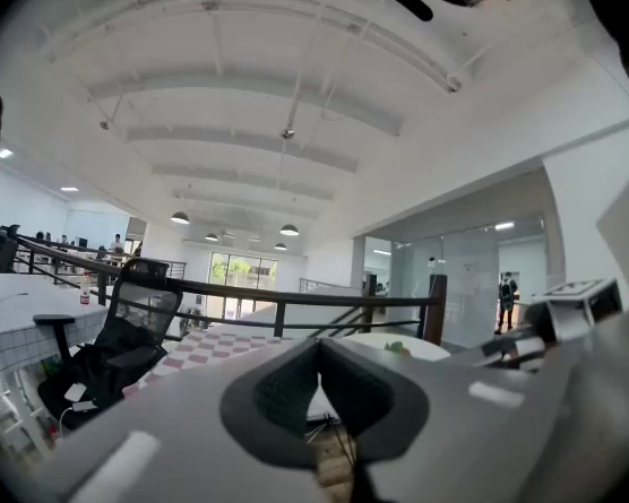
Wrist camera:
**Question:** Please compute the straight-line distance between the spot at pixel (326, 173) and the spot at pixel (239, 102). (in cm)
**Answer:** 243.0

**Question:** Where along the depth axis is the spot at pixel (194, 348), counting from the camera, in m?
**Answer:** 0.640

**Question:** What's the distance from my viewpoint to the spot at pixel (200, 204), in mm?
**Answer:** 5278

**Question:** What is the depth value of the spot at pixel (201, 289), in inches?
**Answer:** 37.8

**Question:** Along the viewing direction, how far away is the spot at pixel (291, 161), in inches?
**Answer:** 141.4

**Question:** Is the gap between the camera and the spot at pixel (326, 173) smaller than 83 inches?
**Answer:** no

